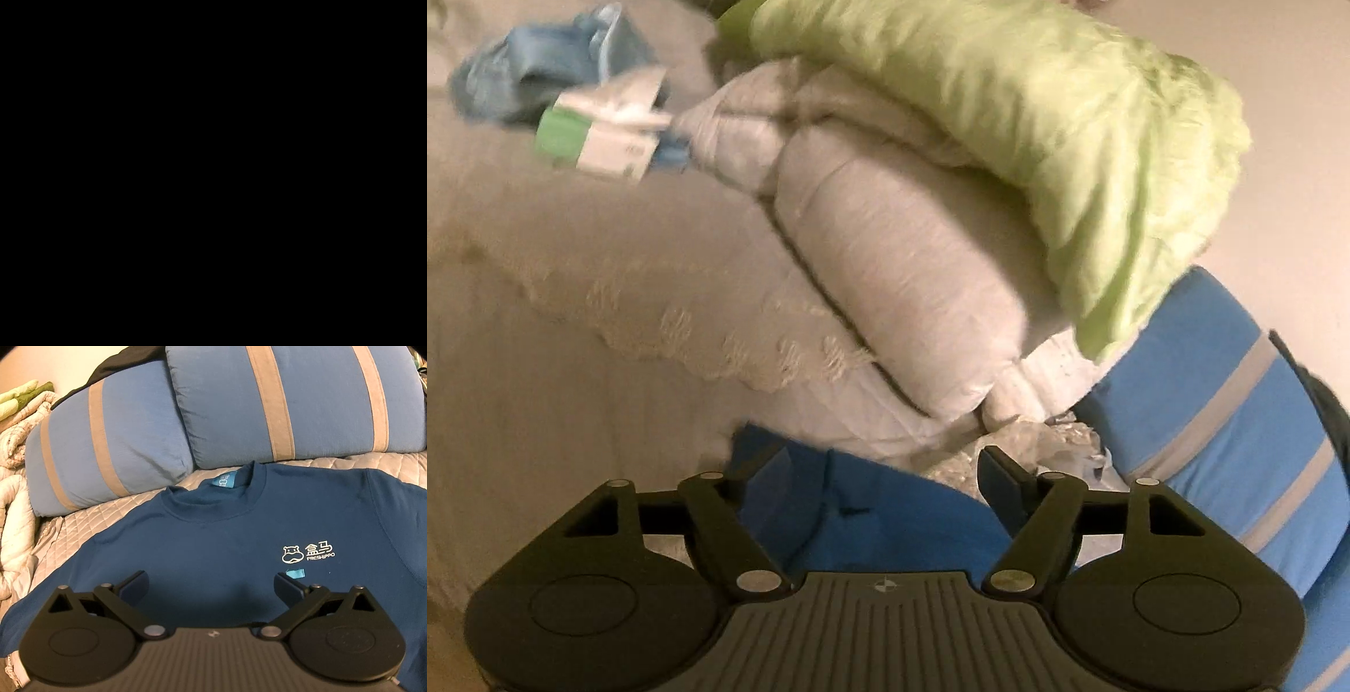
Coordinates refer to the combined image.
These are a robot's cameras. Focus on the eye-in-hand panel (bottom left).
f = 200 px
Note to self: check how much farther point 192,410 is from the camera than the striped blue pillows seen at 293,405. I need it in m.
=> around 0.049 meters
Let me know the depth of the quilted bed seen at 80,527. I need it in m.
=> around 0.438 meters
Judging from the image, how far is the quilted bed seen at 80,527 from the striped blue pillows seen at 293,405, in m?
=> around 0.555 meters
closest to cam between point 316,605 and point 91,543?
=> point 316,605
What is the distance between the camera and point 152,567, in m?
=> around 0.248 meters
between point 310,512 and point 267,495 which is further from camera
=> point 267,495
